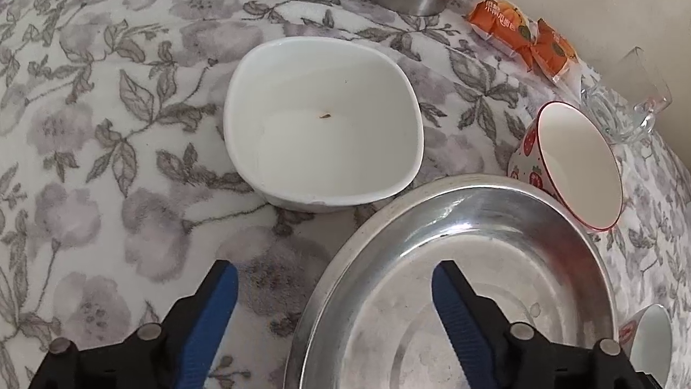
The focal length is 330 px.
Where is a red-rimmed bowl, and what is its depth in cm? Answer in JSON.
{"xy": [563, 155], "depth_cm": 27.2}
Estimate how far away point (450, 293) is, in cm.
9.6
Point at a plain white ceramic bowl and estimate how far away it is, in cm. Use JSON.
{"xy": [323, 128], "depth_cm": 24.7}
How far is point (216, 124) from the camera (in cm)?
23.3
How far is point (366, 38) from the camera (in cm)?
28.4
